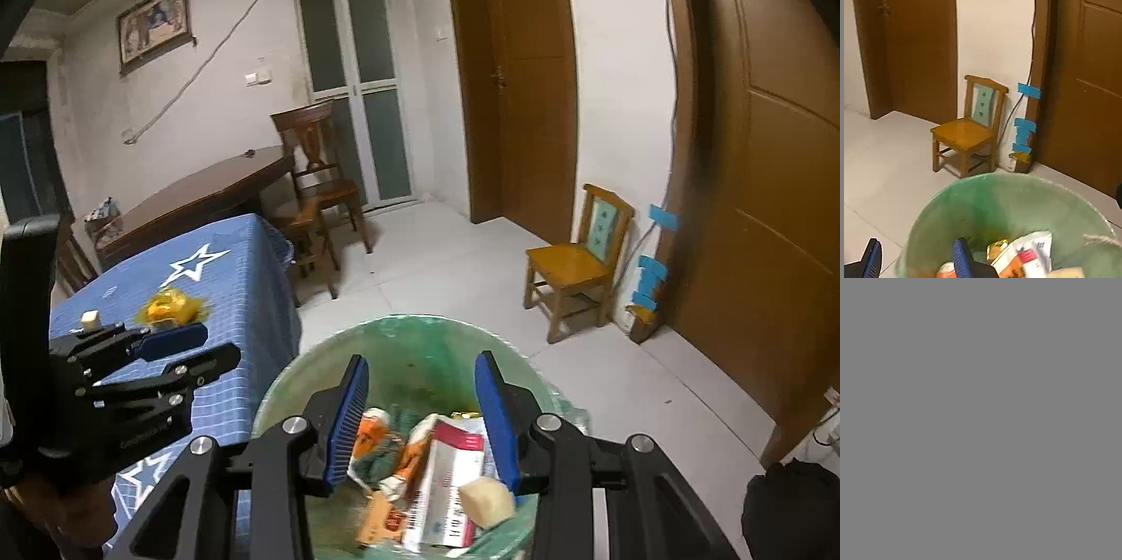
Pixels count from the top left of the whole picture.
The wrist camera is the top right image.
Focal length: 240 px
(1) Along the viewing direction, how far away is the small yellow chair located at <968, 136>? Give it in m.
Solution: Approx. 1.186 m.
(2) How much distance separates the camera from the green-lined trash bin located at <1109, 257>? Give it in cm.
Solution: Approx. 23.0 cm.
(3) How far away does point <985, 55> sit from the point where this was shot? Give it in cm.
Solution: Approx. 117.0 cm.
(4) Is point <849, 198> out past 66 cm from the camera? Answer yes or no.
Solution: Yes.
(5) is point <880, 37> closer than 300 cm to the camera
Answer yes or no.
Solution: Yes.
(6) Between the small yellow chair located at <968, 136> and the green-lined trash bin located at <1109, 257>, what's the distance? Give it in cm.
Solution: Approx. 99.2 cm.
